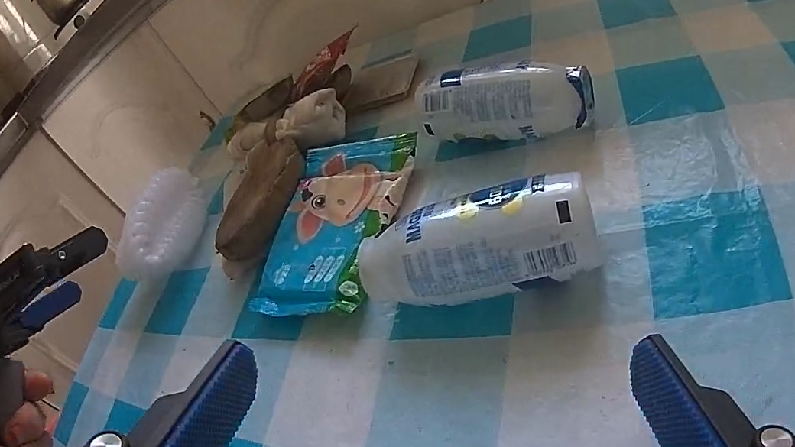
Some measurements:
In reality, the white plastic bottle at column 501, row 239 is 1.5 in wide.
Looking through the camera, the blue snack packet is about 10.2 in away.
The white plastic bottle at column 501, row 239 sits 6.5 in from the camera.
